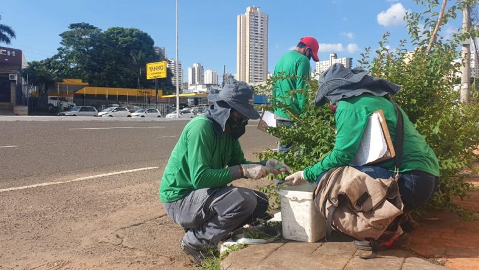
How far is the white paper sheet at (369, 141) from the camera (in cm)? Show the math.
Opposite edges: (381, 110), (359, 165)
Real span ≈ 36.5 cm
Span in the image = √((381 − 359)² + (165 − 110)²) = 59 px
Focal length ≈ 400 px
Distance from the camera = focal length × real span / span in the image = 400 × 36.5 / 59 = 247.5 cm
